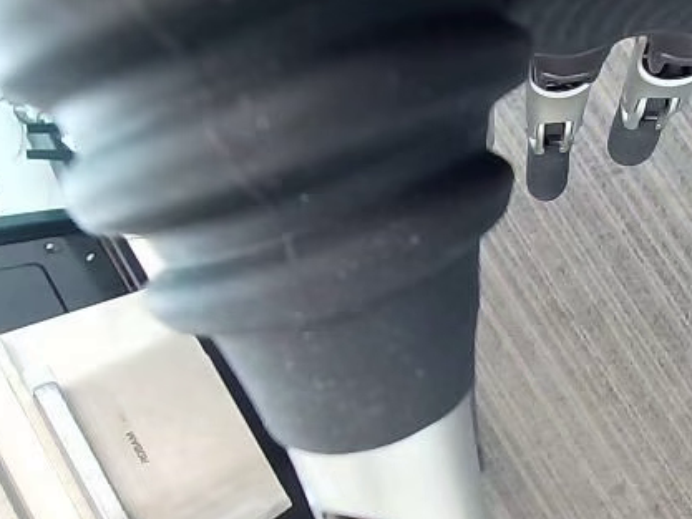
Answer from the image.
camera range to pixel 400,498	7.0 centimeters
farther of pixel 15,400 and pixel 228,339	Pixel 15,400
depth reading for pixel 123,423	55.7 centimeters
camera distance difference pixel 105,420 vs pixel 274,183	49.3 centimeters
